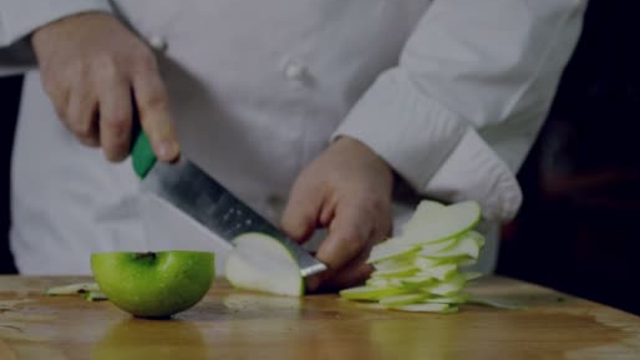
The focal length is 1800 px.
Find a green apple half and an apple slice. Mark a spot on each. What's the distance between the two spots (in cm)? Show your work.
Green apple half: at (153, 279), depth ≈ 112.0 cm
Apple slice: at (443, 224), depth ≈ 121.1 cm
Offset in the image plane ≈ 18.7 cm
Depth offset = 121.1 - 112.0 = 9.1 cm
Straight-line distance = √(offset in the image plane² + depth offset²) = √(18.7² + 9.1²) = 20.8 cm
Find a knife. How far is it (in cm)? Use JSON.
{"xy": [208, 202], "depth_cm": 131.5}
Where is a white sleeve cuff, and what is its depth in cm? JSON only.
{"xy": [431, 147], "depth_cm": 139.2}
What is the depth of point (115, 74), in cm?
130.5
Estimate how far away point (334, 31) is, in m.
1.430
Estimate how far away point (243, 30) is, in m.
1.420
